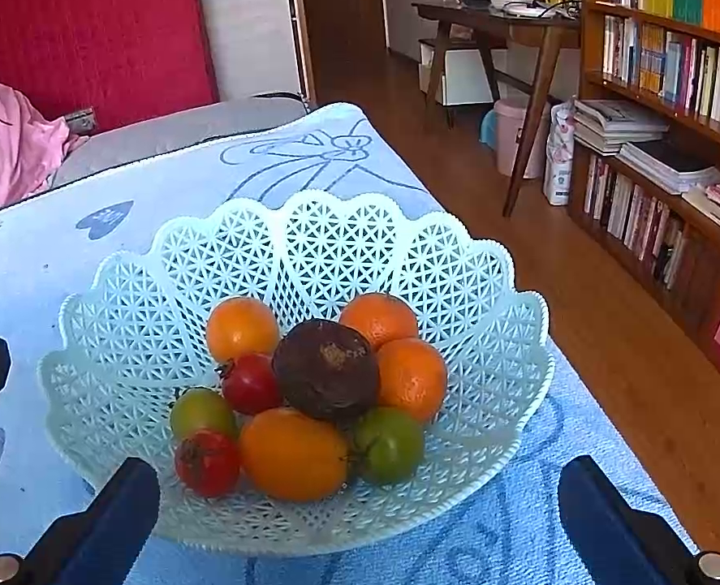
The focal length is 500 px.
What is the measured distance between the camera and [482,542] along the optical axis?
16.9cm

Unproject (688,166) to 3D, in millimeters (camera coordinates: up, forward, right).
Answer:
(395, 1239, 989)

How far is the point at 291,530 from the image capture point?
0.505 feet

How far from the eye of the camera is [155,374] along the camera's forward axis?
231 millimetres

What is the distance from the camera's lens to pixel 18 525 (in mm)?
184

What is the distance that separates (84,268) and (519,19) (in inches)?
63.07

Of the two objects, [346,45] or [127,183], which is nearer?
[127,183]

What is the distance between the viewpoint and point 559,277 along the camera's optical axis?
151.0cm

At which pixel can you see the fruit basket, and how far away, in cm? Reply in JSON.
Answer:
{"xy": [312, 247], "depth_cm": 29.2}

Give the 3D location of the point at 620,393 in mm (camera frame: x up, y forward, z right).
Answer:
(-241, 1102, 647)

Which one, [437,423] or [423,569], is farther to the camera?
[437,423]

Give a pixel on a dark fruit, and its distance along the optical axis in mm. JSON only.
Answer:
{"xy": [325, 368], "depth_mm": 180}

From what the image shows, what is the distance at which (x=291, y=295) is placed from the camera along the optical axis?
0.29 meters

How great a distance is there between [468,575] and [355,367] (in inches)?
3.52

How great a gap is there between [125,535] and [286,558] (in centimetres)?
9.9

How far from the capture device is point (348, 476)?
182 millimetres

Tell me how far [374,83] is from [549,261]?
9.033 ft

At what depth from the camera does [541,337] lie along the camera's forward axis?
190 millimetres

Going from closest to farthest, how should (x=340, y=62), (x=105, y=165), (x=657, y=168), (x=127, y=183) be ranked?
(x=127, y=183) < (x=657, y=168) < (x=105, y=165) < (x=340, y=62)
